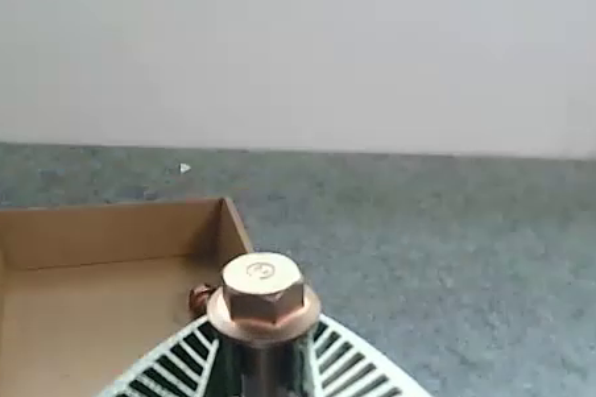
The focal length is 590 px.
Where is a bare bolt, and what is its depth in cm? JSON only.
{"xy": [263, 281], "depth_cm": 11.4}
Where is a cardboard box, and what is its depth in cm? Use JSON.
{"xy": [81, 288], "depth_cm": 38.1}
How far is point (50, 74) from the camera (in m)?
0.462
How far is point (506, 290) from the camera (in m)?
0.447
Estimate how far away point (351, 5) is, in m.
0.471
